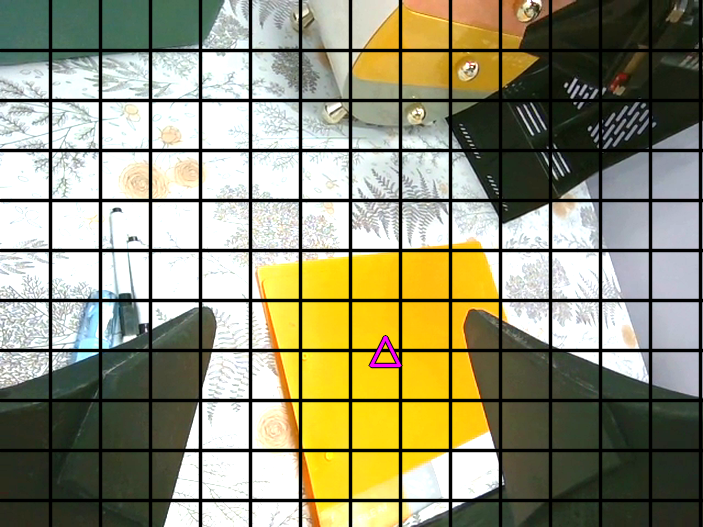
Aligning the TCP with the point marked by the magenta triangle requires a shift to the right.
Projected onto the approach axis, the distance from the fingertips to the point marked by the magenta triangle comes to 13 cm.
